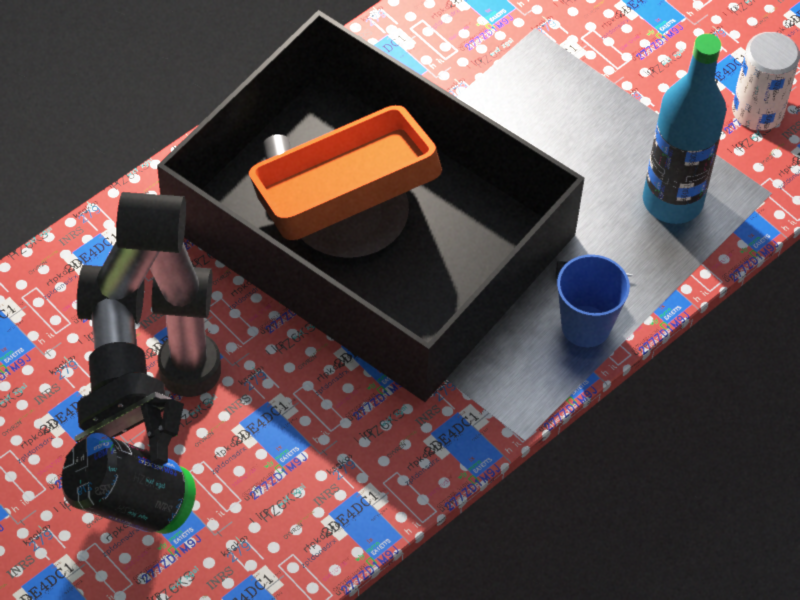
> Verify: pixel (309, 447) has smaller depth from the camera than the jar at (127, 485).
no
> Next, the distance between the bottle at (686, 138) and pixel (373, 0). Tell me briefly.
That's roughly 4.2 ft.
> distance from camera to the tray at (345, 172)? Tell me briefly.
The tray at (345, 172) sits about 8.9 ft away.
> depth of the bottle at (686, 138)
Tell me briefly.
It's 8.6 ft away.
> What distance separates the can at (765, 80) from the jar at (127, 485)? Tell me briefly.
It's about 3.4 ft.
> Need to know the nearer one: pixel (154, 247) or the can at (765, 80). Tell me briefly.
Looks like pixel (154, 247).
> Please give distance of pixel (8, 11) from the tray at (345, 172). Tell me briefly.
approx 4.1 ft
> Work out how far pixel (268, 143) is from the camera's viewpoint. Tell me briefly.
It's about 9.1 ft away.
